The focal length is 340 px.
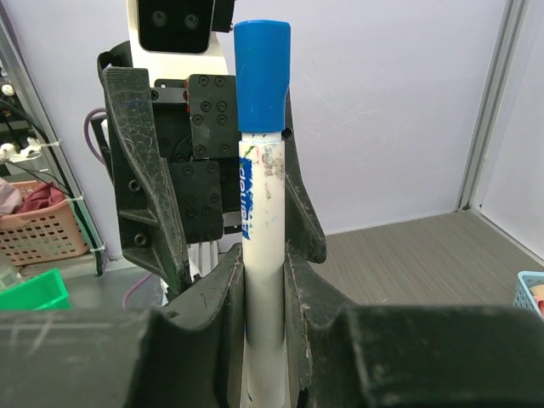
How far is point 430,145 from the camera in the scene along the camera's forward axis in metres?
0.866

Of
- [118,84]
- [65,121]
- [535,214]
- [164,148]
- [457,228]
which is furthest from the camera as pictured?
[457,228]

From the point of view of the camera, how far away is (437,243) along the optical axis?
0.817m

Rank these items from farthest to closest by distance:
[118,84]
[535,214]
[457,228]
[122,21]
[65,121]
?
[457,228] → [535,214] → [65,121] → [122,21] → [118,84]

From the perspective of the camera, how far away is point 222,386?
6.9 centimetres

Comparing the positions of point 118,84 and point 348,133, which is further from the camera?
point 348,133

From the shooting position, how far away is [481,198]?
92.1 cm

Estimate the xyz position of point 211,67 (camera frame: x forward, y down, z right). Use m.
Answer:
(0.211, -0.089, -0.036)

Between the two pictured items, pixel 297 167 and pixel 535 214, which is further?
pixel 535 214

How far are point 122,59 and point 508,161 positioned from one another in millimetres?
898

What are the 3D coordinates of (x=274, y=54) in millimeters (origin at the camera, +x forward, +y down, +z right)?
(94, -43, 2)

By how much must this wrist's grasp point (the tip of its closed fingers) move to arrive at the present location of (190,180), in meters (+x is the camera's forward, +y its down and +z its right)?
(0.047, -0.034, -0.043)

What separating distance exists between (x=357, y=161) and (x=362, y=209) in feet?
0.501

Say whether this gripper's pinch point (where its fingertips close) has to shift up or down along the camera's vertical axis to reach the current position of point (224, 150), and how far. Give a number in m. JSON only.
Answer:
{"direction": "up", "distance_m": 0.053}

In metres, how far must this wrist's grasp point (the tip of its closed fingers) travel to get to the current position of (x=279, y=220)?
0.042

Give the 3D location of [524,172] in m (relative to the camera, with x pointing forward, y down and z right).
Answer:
(0.770, -0.082, 0.598)

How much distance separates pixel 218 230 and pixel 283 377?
10.1cm

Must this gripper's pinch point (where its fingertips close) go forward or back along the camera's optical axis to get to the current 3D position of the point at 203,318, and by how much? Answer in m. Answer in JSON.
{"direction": "back", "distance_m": 0.081}

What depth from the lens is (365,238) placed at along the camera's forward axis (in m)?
0.858

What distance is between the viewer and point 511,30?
0.718 meters

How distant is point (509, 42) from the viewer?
0.729 metres

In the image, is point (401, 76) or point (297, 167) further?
point (401, 76)

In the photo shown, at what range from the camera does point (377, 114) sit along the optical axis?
79.7 centimetres

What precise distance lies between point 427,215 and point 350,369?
1062mm

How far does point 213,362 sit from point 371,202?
92.3 cm

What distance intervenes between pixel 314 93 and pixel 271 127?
2.285 ft

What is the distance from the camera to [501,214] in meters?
0.858
